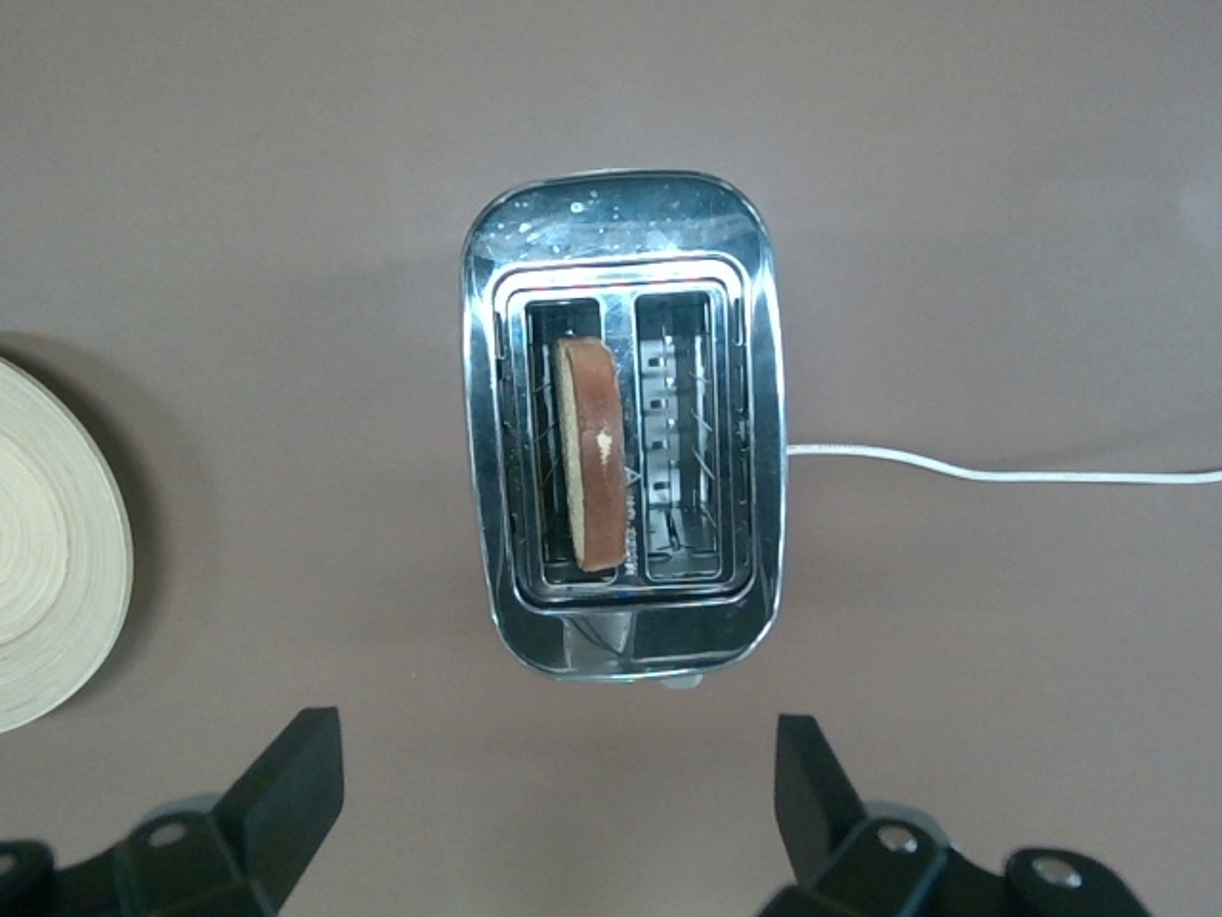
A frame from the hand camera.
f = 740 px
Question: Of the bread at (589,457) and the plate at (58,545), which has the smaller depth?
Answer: the bread

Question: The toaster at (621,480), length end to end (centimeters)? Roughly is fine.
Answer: approximately 25 centimeters

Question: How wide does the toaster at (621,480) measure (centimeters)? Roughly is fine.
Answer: approximately 15 centimeters

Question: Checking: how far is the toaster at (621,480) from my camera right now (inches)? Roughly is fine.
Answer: approximately 12 inches

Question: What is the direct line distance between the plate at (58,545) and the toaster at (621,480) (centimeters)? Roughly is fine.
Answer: approximately 48 centimeters

